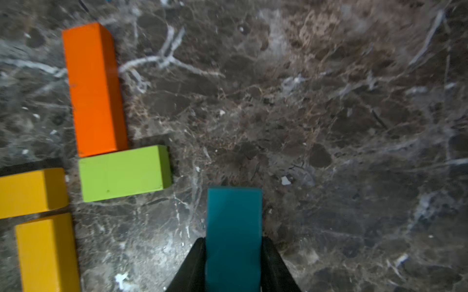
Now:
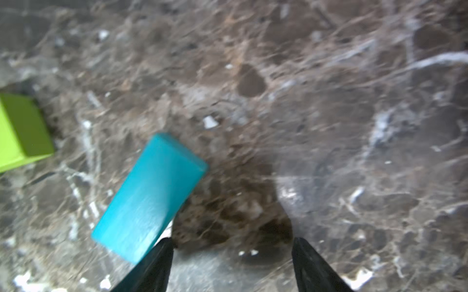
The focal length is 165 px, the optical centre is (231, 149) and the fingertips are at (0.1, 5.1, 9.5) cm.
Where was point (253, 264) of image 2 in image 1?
out of view
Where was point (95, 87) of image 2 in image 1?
[209, 145]
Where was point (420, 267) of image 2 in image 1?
out of view
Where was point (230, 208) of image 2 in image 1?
[292, 250]
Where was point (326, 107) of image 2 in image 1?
[378, 183]
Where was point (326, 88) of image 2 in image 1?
[378, 169]
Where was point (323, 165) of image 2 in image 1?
[373, 228]
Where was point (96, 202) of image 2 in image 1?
[190, 226]
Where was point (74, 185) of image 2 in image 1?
[178, 210]
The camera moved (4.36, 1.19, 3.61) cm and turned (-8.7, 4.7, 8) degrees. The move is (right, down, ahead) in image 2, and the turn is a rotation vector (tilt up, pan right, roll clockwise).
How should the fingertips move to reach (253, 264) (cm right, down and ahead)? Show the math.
In image 1: out of view, so can't triangulate
Depth: about 10.4 cm
Right of the camera: about 1.4 cm
Down from the camera: about 6.7 cm
Offset = (right, down, depth) - fingertips = (1.4, 6.7, 10.4) - (0.1, 5.1, 9.5) = (1.3, 1.6, 0.9) cm
Between the fingers? no
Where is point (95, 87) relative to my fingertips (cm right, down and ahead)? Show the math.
In image 1: (209, 145)
Lens distortion: small
With the camera's turn undone = (209, 145) rotated by (8.7, -4.7, -8) degrees = (193, 124)
Shift in x = 193 - 95 = 98 px
Pixels from centre = 193 - 231 = -38 px
Depth = (focal length * move right - pixels from centre * move ahead) / shift = (165 * 4.36 - (-38) * 3.61) / 98 = (719.4 - (-137.18)) / 98 = 856.58 / 98 = 8.7 cm
Right of the camera: about -7.3 cm
Down from the camera: about -3.1 cm
Offset = (right, down, depth) - fingertips = (-7.3, -3.1, 8.7) - (0.1, 5.1, 9.5) = (-7.4, -8.2, -0.8) cm
Between the fingers? no
